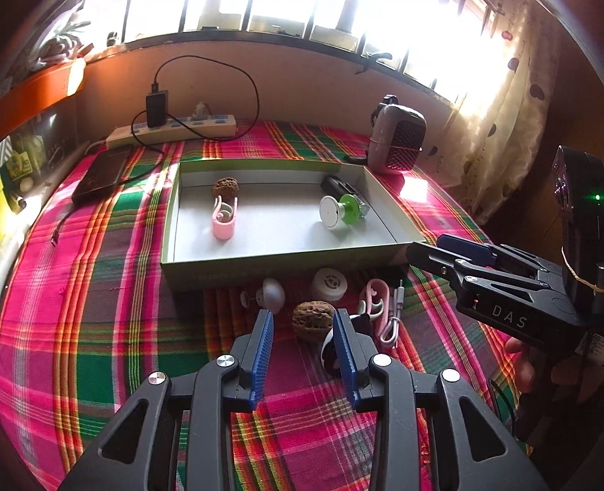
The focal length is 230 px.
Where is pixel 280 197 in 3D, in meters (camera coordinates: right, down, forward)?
(-0.025, -0.068, 0.262)

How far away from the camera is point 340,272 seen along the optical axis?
204mm

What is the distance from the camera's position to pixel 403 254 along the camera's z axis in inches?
8.59

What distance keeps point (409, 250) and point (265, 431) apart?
15.8 cm

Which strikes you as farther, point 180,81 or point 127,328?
point 180,81

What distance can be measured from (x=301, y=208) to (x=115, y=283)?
0.671 ft

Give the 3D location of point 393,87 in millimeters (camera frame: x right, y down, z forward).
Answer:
(246, -452, 466)

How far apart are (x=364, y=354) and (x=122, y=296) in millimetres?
178

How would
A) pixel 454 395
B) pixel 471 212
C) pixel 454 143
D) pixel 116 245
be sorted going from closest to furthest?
pixel 454 395, pixel 116 245, pixel 454 143, pixel 471 212

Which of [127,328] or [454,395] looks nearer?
[454,395]

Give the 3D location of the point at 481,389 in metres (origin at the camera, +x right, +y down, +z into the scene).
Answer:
(0.175, 0.129, 0.148)

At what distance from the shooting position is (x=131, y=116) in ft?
1.115

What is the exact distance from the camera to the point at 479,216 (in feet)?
2.269

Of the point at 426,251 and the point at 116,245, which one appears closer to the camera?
the point at 426,251

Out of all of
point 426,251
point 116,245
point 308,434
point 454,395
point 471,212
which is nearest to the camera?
point 454,395

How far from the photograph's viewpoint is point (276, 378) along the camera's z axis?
13.7 centimetres

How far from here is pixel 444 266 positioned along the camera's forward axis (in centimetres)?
12.9

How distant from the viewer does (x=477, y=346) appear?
18.1 cm

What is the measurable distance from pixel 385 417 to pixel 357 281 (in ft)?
0.525

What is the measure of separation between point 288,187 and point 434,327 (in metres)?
0.229

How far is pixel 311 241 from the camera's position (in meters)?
0.226

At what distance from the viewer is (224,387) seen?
67 mm

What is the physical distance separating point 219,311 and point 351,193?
0.631 ft
